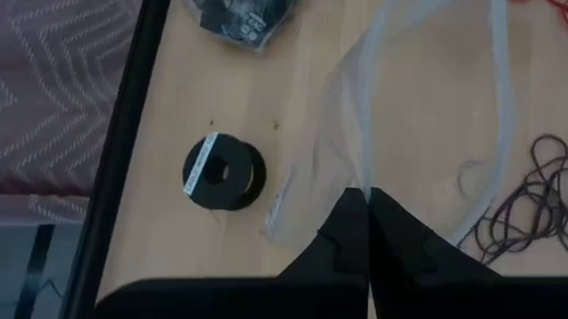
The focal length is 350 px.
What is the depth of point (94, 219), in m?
0.35
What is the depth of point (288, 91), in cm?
35.0
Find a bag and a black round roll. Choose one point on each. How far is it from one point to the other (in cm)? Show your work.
Bag: at (406, 133), depth ≈ 31.0 cm
Black round roll: at (225, 172), depth ≈ 31.7 cm
Difference in the image plane ≈ 16.5 cm
Depth difference = 31.7 - 31.0 = 0.7 cm
Straight-line distance = √(difference in the image plane² + depth difference²) = √(16.5² + 0.7²) = 16.5 cm
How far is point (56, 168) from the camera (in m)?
0.87
